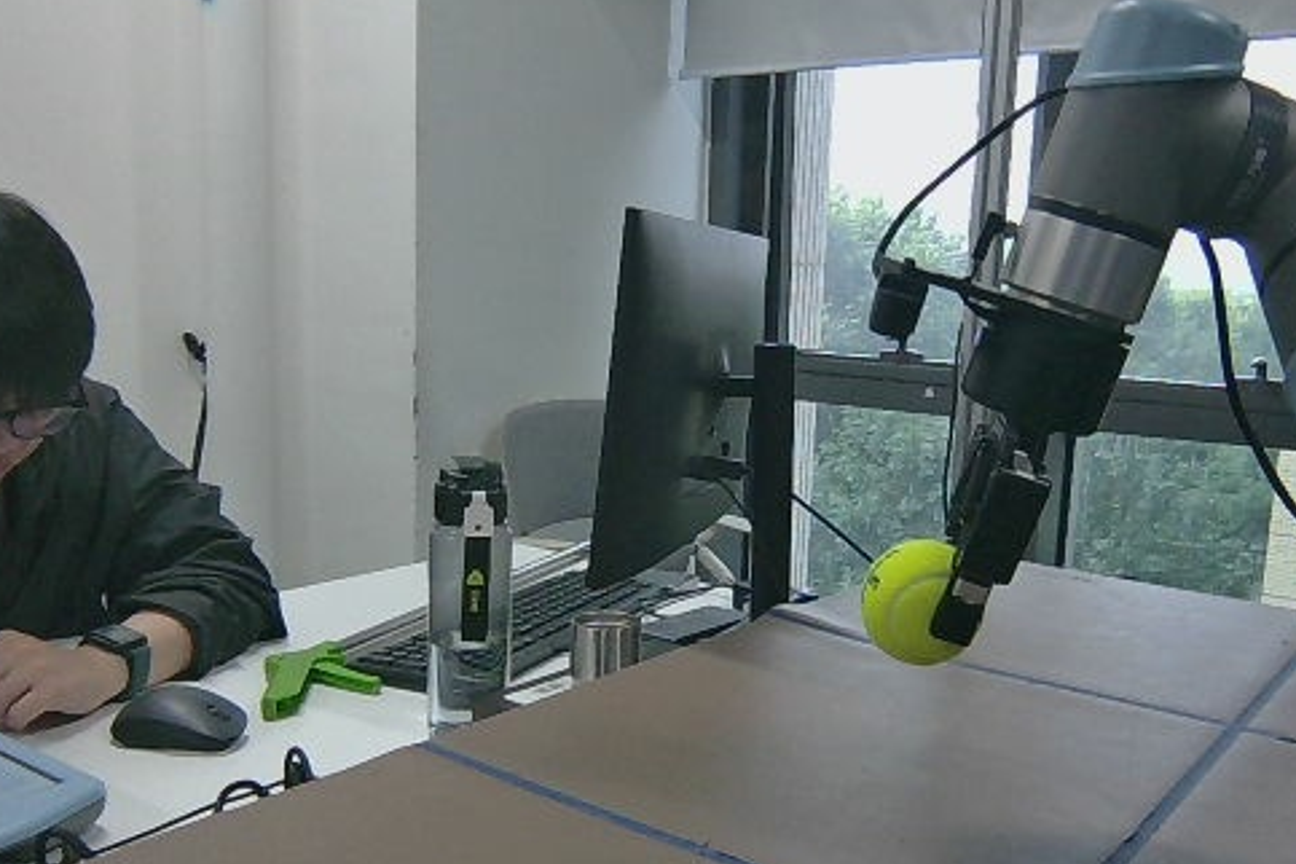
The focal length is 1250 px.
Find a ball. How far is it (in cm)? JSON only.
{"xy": [908, 578], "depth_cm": 62.1}
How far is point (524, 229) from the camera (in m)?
2.566
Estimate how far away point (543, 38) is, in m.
2.537
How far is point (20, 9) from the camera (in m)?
2.324
